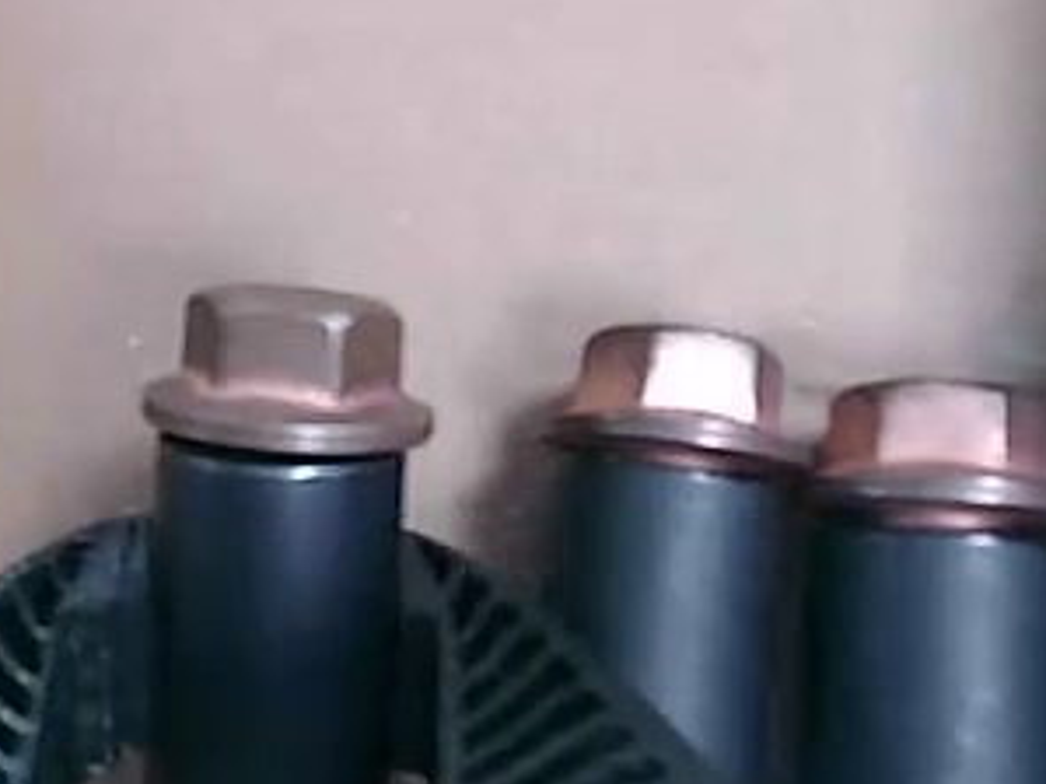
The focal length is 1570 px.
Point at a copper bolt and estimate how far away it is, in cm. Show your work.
Location: (659, 386)
Edges: (676, 454), (693, 325)
Size in pixels = sqrt((693 - 676)^2 + (454 - 325)^2) = 130 px
Real size: about 1.2 cm
Distance = focal length * real size / size in pixels = 1570 * 1.2 / 130 = 14.5 cm
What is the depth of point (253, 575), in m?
0.125
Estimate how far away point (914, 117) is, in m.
0.159
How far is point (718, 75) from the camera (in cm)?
16.5
